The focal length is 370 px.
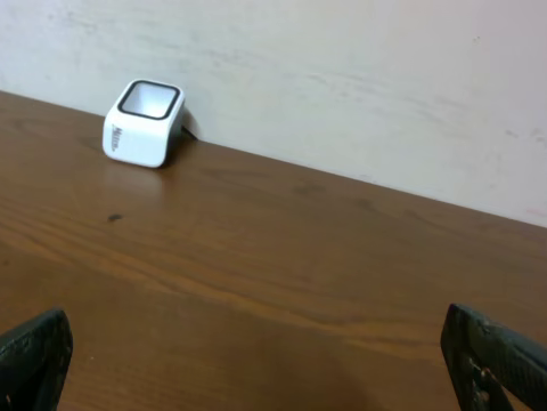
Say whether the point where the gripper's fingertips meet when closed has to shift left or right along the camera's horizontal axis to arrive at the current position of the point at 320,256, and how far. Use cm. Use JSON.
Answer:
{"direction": "right", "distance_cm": 5.8}

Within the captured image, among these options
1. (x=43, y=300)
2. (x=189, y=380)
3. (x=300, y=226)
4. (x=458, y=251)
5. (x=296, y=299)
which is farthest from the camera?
(x=458, y=251)

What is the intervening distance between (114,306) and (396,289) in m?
0.28

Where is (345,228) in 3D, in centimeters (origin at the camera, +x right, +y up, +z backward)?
(9.2, -3.0, -48.2)

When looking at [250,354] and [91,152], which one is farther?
[91,152]

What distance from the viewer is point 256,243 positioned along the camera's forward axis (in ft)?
1.35

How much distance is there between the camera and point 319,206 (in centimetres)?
51.6

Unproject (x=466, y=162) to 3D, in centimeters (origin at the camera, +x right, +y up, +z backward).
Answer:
(29.2, 6.5, -57.9)

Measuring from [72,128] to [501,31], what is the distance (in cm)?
61.9

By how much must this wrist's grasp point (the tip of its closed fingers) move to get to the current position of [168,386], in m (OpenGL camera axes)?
(-0.066, -0.090, -0.154)

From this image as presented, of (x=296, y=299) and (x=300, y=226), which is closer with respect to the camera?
(x=296, y=299)

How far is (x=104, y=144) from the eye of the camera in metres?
0.48

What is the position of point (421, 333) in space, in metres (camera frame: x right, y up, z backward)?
(0.136, -0.119, -0.352)

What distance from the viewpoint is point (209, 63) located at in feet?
1.82

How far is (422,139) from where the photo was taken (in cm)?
57.1

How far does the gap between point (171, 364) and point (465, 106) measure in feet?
1.68

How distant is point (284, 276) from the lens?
37.5 cm

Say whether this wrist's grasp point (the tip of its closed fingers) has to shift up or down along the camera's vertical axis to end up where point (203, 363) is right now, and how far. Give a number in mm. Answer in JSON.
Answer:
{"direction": "down", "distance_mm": 82}

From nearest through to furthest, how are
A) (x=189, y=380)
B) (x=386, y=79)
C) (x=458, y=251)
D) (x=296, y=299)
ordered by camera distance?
(x=189, y=380)
(x=296, y=299)
(x=458, y=251)
(x=386, y=79)

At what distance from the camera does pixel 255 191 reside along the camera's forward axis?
511mm

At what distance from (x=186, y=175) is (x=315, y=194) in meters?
0.18

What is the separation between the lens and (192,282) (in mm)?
337

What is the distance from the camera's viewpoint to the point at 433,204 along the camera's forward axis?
605 millimetres

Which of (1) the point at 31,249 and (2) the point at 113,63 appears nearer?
(1) the point at 31,249

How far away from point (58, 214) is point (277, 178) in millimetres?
299

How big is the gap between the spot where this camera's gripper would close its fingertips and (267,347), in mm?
217

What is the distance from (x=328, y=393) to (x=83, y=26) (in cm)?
60.4
